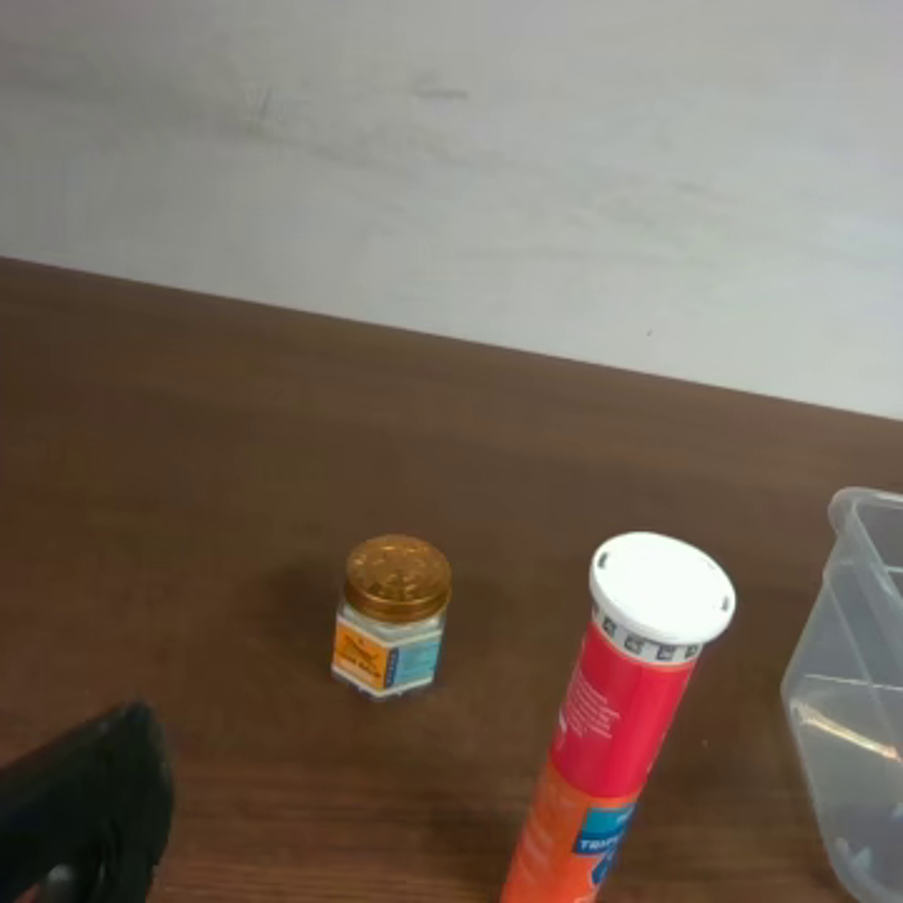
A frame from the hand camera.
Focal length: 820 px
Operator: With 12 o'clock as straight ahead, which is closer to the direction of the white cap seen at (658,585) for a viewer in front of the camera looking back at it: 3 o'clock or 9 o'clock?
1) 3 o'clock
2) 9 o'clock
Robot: 2
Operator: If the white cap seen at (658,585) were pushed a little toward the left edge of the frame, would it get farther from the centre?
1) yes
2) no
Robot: 2
